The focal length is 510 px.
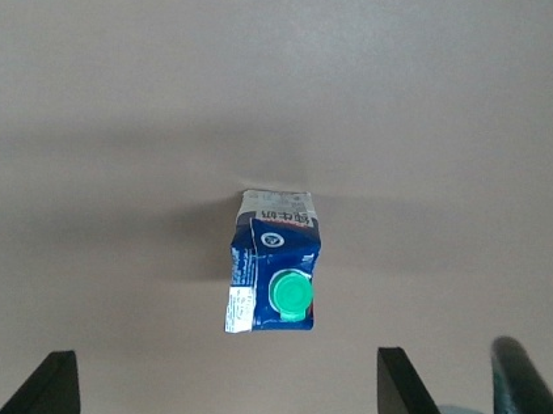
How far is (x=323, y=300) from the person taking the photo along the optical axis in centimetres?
60.1

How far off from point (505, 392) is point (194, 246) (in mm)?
468

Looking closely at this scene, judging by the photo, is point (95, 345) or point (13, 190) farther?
point (95, 345)

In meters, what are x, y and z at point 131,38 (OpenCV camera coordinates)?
(-0.152, -0.177, 0.517)

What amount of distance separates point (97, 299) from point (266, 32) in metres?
0.359

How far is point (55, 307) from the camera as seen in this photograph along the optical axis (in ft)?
1.949

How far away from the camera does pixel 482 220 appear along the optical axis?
1.904 ft

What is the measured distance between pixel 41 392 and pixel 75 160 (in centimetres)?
46.5

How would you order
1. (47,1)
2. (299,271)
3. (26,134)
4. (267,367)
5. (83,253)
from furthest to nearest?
(267,367), (83,253), (26,134), (47,1), (299,271)

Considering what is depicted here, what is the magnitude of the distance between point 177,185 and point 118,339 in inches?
8.00

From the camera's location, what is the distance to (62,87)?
1.733 feet

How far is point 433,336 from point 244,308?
1.064 feet

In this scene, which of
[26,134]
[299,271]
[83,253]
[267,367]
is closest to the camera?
[299,271]

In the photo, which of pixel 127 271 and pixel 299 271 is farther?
pixel 127 271

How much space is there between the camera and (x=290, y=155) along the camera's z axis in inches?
21.85

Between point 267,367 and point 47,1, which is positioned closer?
point 47,1

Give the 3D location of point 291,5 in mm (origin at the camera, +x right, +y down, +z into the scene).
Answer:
(15, -209, 514)

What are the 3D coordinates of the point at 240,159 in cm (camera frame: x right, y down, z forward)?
(-4.0, -5.3, 55.5)

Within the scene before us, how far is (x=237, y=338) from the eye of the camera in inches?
24.05

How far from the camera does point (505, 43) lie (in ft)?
1.737

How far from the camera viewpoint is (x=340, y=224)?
22.74 inches

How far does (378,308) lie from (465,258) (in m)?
0.116

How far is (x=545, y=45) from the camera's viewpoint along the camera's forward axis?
53.1cm
